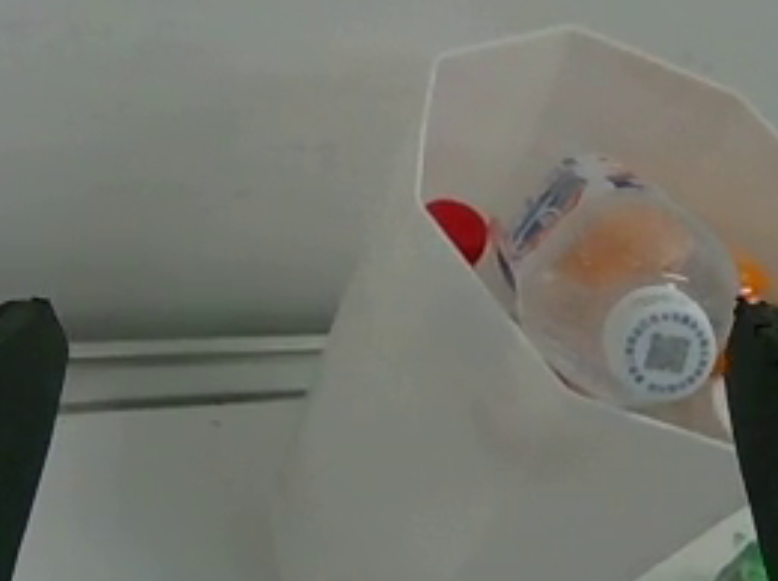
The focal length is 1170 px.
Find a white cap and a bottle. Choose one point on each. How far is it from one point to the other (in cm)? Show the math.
White cap: at (657, 338), depth ≈ 33.8 cm
Bottle: at (624, 284), depth ≈ 36.1 cm
Gap in the image plane ≈ 1.5 cm
Depth gap = 36.1 - 33.8 = 2.3 cm
Total distance = √(gap in the image plane² + depth gap²) = √(1.5² + 2.3²) = 2.7 cm
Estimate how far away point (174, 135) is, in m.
0.602
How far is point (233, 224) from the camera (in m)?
0.667
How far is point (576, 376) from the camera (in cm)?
38.0
